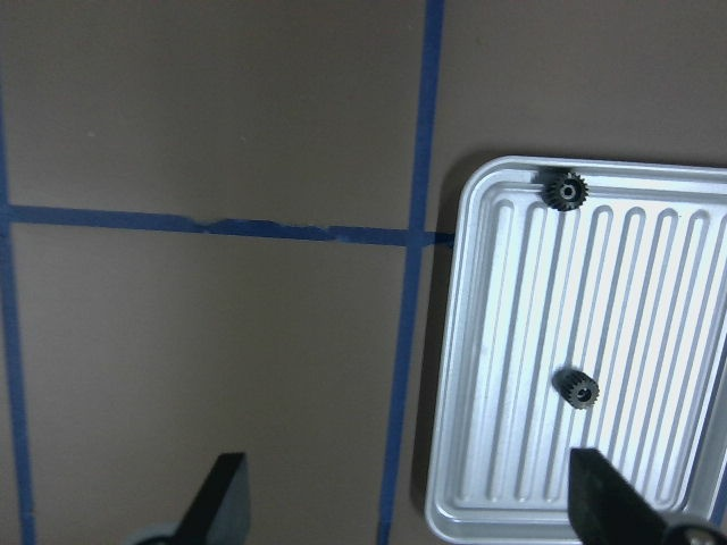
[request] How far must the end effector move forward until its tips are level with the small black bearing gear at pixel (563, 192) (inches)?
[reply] roughly 6.2 inches
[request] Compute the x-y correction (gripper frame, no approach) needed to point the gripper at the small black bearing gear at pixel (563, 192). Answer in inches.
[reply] right: 4.0 inches, then up: 3.4 inches
